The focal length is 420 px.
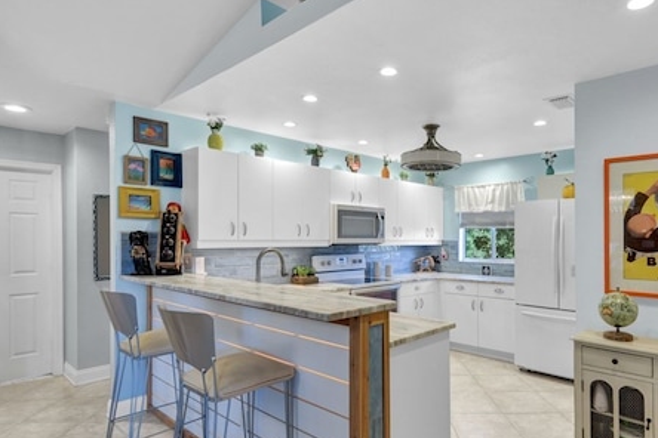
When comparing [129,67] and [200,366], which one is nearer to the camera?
[200,366]

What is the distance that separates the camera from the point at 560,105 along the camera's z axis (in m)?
3.09

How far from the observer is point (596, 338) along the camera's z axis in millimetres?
2251

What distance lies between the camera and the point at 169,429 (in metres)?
3.14

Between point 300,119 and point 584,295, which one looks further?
point 300,119

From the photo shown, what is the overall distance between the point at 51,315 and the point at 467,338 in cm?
446

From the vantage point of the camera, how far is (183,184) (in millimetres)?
3815

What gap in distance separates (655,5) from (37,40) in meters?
3.27

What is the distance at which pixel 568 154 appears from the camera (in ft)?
15.6

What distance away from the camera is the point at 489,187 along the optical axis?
5.43 meters

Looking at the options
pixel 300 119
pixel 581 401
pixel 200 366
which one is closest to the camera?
pixel 200 366

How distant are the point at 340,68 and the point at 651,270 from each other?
2.25 meters

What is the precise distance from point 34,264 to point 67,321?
0.65 metres

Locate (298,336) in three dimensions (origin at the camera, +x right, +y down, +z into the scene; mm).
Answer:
(-139, 583, 2055)

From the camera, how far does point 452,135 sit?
13.6 ft

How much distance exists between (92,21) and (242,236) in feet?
6.21

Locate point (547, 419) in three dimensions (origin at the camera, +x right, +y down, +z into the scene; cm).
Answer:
(167, 154, 295)

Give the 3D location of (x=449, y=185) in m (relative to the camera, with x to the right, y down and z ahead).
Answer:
(1.78, -0.48, 5.98)

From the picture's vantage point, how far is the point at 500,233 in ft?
17.9

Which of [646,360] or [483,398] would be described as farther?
[483,398]

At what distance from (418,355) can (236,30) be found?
2247 millimetres

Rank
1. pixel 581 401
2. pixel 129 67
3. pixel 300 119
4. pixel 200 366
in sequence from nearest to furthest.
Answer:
pixel 200 366 < pixel 581 401 < pixel 129 67 < pixel 300 119

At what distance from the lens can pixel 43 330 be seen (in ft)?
14.8
